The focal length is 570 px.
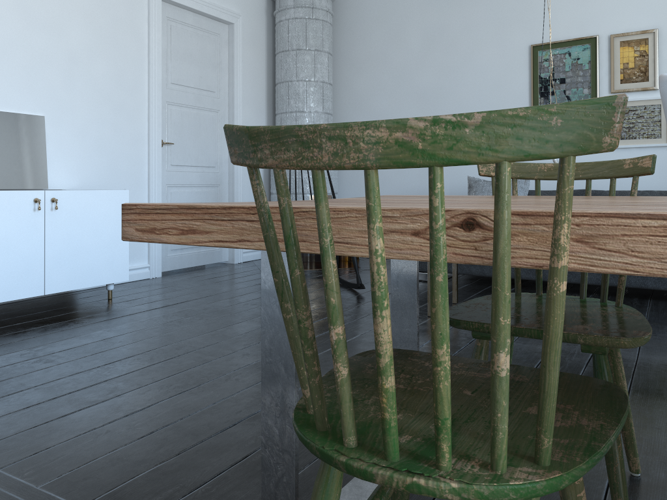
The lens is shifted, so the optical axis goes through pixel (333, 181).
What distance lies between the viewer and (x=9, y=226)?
10.4 ft

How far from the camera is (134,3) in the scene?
15.1 ft

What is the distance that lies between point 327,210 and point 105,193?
3413 mm

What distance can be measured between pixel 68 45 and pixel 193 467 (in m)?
3.47

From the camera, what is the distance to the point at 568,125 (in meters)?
0.52

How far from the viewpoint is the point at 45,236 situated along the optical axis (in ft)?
11.0

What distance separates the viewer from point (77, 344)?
2.73 metres

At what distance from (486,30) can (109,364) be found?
4416mm

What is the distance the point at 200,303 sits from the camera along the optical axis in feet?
12.1

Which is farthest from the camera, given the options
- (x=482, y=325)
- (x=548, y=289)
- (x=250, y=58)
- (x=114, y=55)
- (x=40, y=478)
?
(x=250, y=58)

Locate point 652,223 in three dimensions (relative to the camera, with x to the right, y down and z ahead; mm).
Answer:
(310, 41, 557)

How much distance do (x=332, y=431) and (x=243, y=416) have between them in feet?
4.18

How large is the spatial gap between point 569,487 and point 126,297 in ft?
11.6

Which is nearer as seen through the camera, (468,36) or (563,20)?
(563,20)

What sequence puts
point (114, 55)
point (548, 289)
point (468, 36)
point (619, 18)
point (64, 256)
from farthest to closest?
point (468, 36) > point (619, 18) > point (114, 55) > point (64, 256) > point (548, 289)

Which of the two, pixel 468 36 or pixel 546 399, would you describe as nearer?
pixel 546 399

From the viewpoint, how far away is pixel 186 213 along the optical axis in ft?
2.88

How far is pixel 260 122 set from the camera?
5.99m

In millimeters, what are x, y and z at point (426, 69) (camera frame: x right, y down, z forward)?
(932, -1114, 5720)

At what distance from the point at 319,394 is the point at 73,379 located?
6.21 ft

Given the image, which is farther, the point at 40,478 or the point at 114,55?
the point at 114,55

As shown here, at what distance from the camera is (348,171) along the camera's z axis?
6173 mm

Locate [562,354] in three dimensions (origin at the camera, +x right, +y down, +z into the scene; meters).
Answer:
(1.02, 0.77, 2.54)
